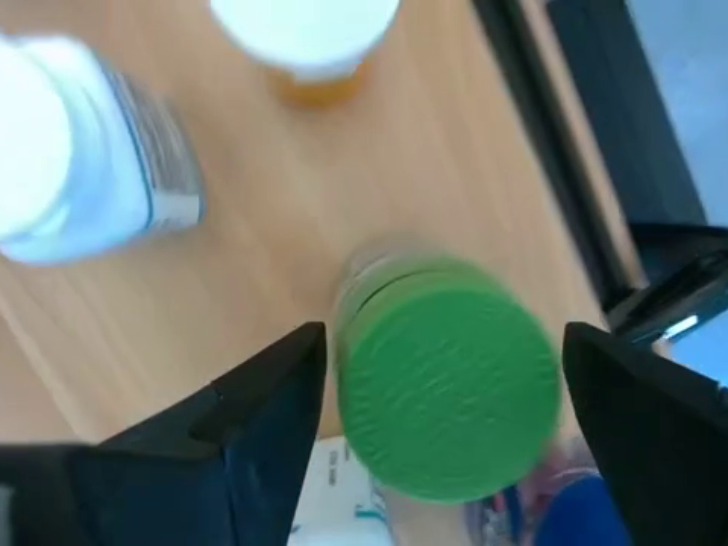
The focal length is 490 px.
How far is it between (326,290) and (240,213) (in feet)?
0.136

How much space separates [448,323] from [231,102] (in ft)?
0.404

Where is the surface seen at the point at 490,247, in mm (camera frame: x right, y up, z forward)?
(48, 10, 184)

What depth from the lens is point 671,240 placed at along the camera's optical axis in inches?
9.10

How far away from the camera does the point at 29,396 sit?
22.7cm

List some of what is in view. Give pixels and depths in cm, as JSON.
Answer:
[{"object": "green-capped bottle", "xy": [442, 372], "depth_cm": 9.2}]

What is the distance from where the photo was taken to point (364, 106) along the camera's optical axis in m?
0.175

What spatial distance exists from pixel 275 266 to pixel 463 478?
0.357 feet

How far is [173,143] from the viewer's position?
0.153 metres

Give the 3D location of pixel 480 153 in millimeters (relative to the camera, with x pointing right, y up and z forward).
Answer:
(43, 44, 179)

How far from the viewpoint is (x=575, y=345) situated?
0.096 metres

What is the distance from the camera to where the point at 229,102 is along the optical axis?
0.567 feet

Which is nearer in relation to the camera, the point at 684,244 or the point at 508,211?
the point at 508,211

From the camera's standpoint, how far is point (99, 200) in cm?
10.8

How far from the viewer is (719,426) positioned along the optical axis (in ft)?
0.200

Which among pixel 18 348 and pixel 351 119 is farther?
pixel 18 348

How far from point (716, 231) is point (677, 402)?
0.644 feet

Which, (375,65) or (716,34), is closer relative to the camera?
(375,65)
